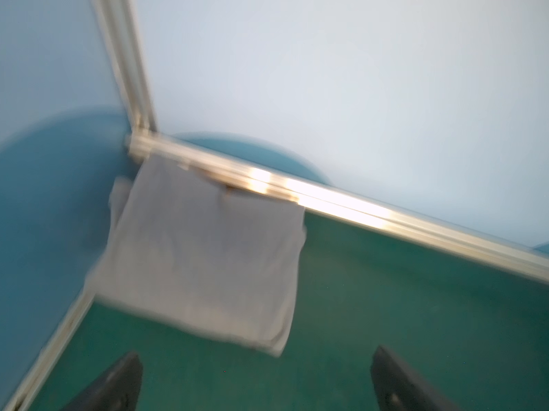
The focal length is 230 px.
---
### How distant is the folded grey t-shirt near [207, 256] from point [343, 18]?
0.315 meters

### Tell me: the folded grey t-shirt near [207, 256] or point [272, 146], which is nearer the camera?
the folded grey t-shirt near [207, 256]

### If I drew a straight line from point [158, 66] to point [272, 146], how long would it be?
0.213 meters

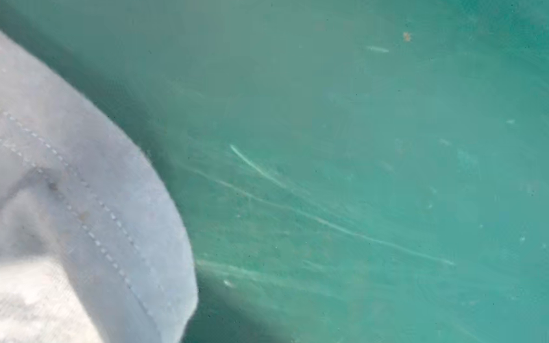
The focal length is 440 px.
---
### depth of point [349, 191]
0.144 meters

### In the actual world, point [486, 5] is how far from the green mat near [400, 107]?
0.040 meters

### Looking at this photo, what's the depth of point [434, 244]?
0.162 meters

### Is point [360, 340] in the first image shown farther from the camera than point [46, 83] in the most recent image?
yes

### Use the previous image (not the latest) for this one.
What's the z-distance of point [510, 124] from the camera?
0.332 meters

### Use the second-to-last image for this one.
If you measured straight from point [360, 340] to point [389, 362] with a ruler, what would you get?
0.348 meters

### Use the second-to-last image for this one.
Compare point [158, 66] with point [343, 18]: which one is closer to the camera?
point [343, 18]

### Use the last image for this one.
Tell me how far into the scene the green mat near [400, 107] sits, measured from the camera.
0.146 meters

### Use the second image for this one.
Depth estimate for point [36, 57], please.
0.095 meters

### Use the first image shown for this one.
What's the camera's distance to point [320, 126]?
0.377 meters

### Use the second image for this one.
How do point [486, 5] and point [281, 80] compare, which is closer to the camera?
point [281, 80]

